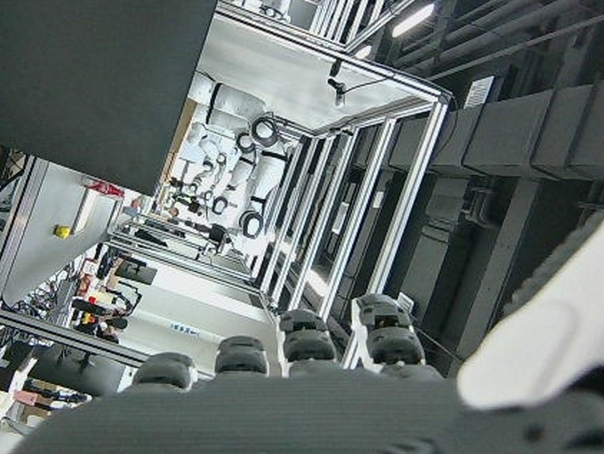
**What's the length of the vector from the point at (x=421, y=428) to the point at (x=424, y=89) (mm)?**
About 2201 mm.

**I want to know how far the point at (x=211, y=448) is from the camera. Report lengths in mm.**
About 94 mm.

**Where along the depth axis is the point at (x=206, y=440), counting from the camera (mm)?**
About 96 mm.

